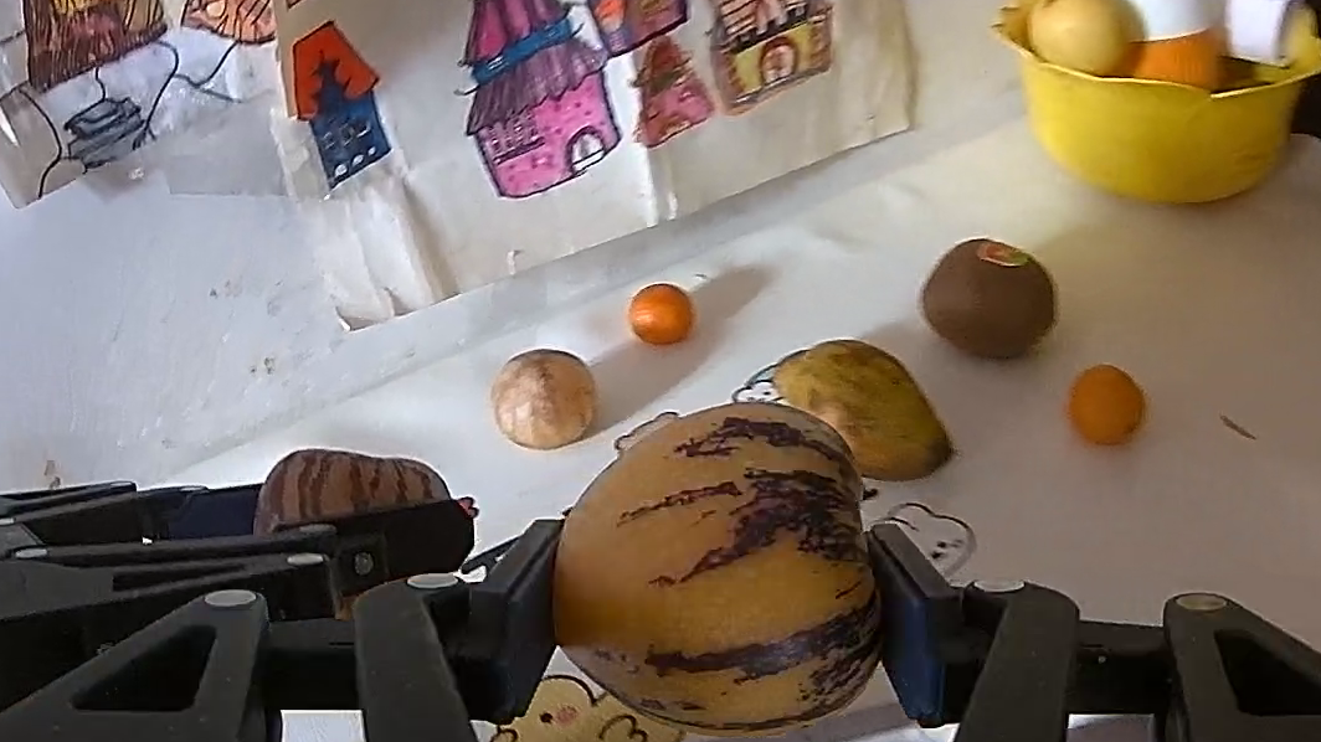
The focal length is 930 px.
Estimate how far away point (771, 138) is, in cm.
53.9
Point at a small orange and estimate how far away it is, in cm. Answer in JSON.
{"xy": [1103, 406], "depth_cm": 36.7}
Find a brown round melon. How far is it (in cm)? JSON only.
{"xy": [716, 596], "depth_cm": 10.8}
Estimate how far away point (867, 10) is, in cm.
53.5
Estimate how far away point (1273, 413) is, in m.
0.369
